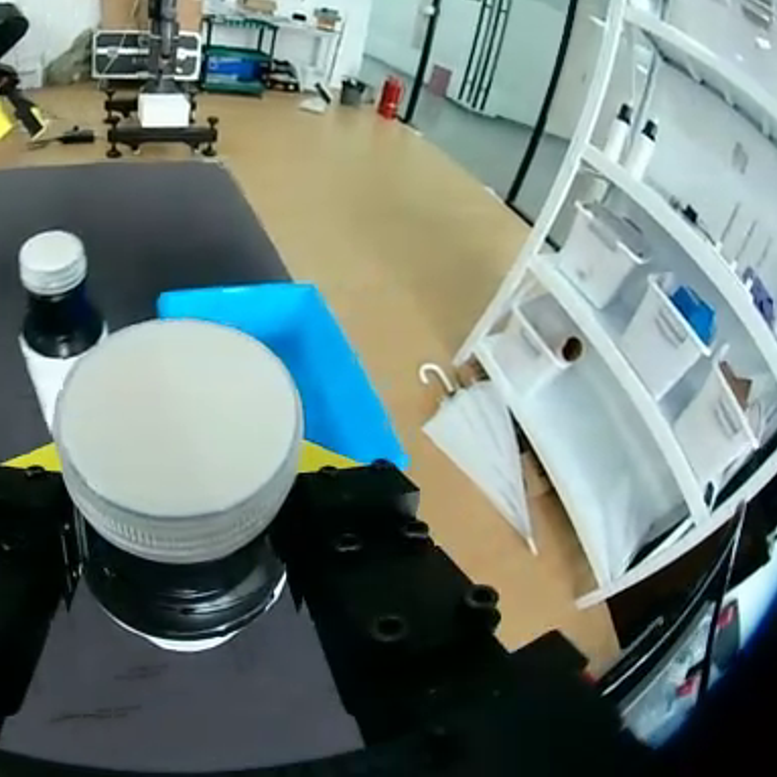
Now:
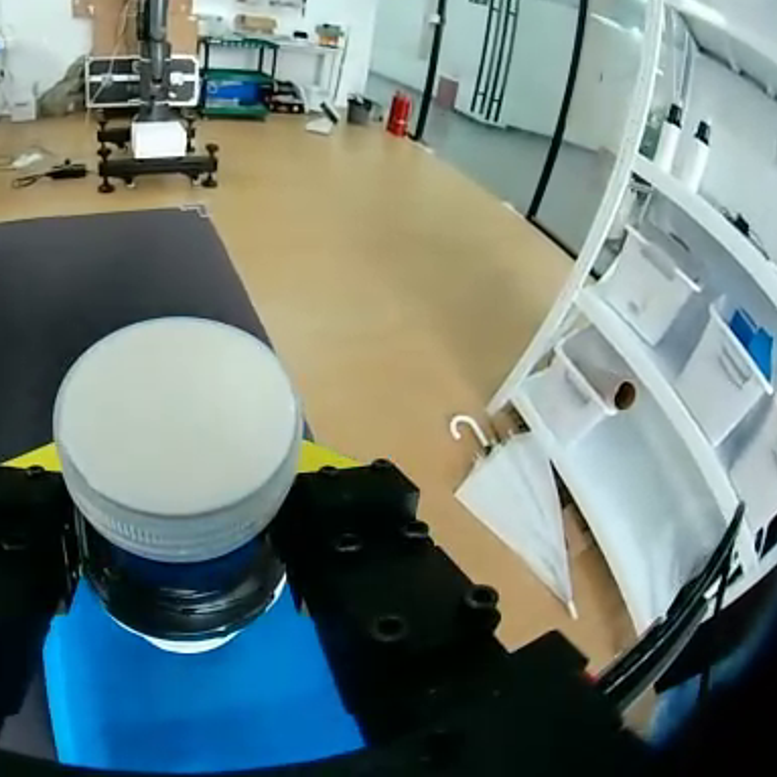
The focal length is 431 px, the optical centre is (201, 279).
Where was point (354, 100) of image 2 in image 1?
[347, 82]
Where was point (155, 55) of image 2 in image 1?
[165, 33]
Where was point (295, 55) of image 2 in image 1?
[293, 37]
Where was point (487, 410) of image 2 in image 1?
[453, 362]
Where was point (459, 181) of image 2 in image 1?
[443, 163]
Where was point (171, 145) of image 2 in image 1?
[175, 116]
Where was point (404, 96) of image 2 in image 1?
[396, 81]
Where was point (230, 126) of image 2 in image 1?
[227, 101]
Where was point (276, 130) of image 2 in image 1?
[272, 107]
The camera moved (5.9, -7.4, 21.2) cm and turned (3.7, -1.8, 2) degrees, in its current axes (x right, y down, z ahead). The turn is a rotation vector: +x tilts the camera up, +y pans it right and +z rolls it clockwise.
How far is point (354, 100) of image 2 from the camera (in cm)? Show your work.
In image 1: (347, 82)
Lens distortion: too large to triangulate
Depth ≈ 393.3 cm
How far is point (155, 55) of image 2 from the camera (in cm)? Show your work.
In image 1: (165, 33)
Lens distortion: too large to triangulate
Depth ≈ 211.8 cm
